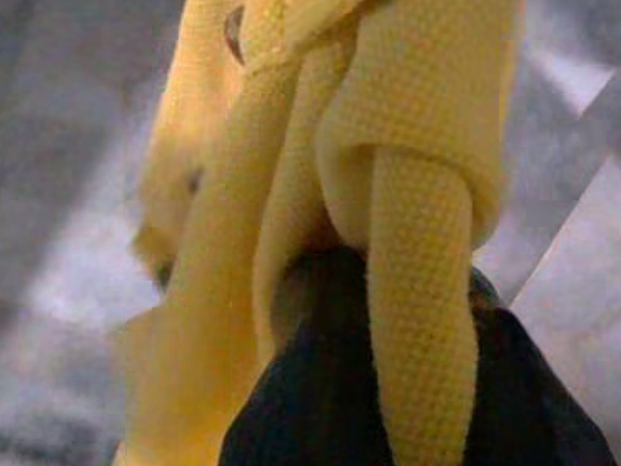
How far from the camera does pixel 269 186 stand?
0.092 meters

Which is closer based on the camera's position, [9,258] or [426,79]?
[426,79]

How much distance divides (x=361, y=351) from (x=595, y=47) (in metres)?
1.023

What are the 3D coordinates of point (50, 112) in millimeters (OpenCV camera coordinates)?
(-355, -164, 945)

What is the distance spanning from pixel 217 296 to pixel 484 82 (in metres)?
0.056

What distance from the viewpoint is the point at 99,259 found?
2.742 feet

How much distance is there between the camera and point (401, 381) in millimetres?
59

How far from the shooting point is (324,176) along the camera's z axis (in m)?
0.072

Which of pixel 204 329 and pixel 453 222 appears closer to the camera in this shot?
pixel 453 222

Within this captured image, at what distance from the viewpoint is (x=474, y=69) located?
6.6cm

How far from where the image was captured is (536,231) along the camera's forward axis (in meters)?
0.834

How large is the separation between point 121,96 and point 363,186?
3.099 feet

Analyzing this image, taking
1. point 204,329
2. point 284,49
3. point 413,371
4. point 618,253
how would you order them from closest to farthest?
point 413,371 → point 284,49 → point 204,329 → point 618,253

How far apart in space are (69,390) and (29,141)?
1.193 ft

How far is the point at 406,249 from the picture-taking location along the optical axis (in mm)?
61

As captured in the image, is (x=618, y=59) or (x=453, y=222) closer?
(x=453, y=222)

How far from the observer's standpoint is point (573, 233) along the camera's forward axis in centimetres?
83.2

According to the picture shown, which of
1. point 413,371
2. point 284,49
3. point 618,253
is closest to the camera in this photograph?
point 413,371

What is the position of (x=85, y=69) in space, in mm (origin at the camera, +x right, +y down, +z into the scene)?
(-318, -231, 980)

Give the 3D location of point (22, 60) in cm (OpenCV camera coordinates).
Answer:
(-41.1, -24.5, 99.1)

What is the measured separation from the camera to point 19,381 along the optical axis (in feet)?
2.464

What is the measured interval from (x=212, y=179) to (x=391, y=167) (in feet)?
0.138
